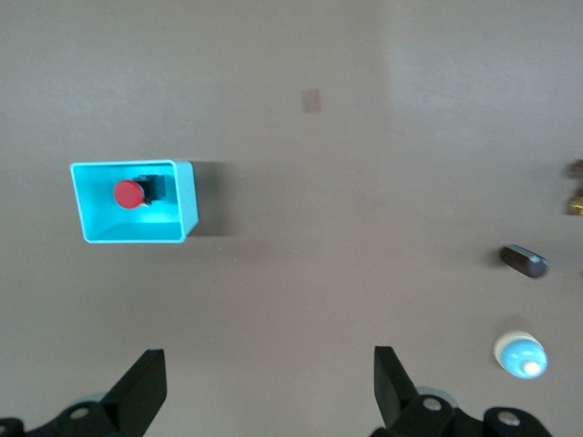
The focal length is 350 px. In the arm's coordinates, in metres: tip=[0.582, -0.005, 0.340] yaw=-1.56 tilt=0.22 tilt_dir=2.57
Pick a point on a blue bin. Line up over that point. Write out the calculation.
Blue bin: pixel (167, 220)
Spot straight below the gripper: (317, 199)
Error right in the image ≈ -0.227 m
Error up in the image ≈ -0.035 m
Image right, in the arm's axes = (cos(yaw), sin(yaw)) = (cos(-1.56), sin(-1.56)) = (0.011, -1.000)
Image up, in the arm's axes = (-sin(yaw), cos(yaw)) = (1.000, 0.011)
Move = error right × image right + error up × image up = -0.227 × (0.011, -1.000) + (-0.035) × (1.000, 0.011) = (-0.037, 0.227) m
Goal = tip + move = (0.582, -0.005) + (-0.037, 0.227) = (0.545, 0.222) m
Length of the move = √((-0.037)² + 0.227²) = 0.230 m
Lined up before the move (within 0.02 m)? 0.230 ≥ 0.02, so no
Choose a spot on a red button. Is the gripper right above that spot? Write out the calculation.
Red button: pixel (128, 193)
Spot straight below the gripper: (317, 199)
Error right in the image ≈ -0.234 m
Error up in the image ≈ 0.023 m
Image right, in the arm's axes = (cos(yaw), sin(yaw)) = (cos(-1.56), sin(-1.56)) = (0.011, -1.000)
Image up, in the arm's axes = (-sin(yaw), cos(yaw)) = (1.000, 0.011)
Move = error right × image right + error up × image up = -0.234 × (0.011, -1.000) + 0.023 × (1.000, 0.011) = (0.020, 0.234) m
Goal = tip + move = (0.582, -0.005) + (0.020, 0.234) = (0.602, 0.229) m
Length of the move = √(0.020² + 0.234²) = 0.235 m
Lined up (within 0.02 m)? 0.235 ≥ 0.02, so no
